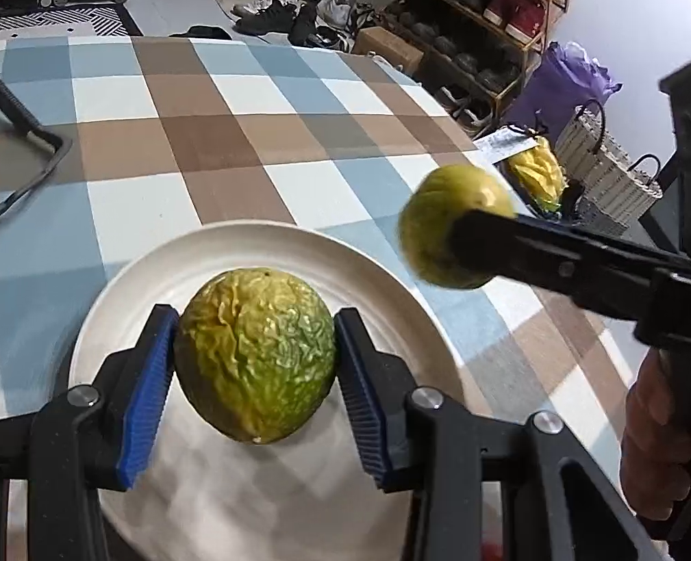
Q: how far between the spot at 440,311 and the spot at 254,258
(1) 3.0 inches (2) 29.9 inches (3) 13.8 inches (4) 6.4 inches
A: 4
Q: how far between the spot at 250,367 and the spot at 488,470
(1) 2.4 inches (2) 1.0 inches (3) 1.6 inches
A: 1
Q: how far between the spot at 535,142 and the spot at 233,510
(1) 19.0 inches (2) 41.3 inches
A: 2
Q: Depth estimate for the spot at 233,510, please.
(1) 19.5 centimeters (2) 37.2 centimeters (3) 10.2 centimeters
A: 1
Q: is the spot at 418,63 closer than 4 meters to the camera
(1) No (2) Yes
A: 2
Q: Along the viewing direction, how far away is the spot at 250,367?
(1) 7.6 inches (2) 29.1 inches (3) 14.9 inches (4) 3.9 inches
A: 4
